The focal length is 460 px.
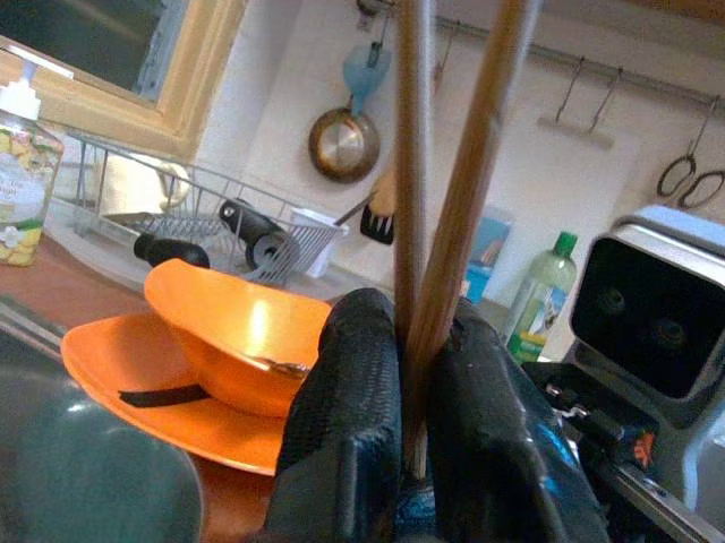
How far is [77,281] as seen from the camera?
0.440 metres

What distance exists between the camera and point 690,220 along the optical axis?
14.0cm

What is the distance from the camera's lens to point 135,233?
0.497 metres

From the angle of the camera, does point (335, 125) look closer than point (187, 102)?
No

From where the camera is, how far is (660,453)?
13.5 centimetres

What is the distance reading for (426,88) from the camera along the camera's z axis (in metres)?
0.067

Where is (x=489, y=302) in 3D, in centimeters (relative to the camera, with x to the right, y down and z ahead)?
(23.0, 5.9, 84.5)

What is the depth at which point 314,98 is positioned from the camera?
0.916 m

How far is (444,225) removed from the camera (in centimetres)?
6.8

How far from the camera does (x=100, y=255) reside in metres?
0.478

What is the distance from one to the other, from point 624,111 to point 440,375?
34.03 inches

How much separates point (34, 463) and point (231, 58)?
70.3 cm

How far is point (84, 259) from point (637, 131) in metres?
0.835

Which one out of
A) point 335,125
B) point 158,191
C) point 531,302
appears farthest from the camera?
point 335,125

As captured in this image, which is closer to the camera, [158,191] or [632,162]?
[158,191]

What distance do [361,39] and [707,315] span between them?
2.948 feet

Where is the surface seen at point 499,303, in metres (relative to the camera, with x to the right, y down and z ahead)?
(0.247, 0.062, 0.845)

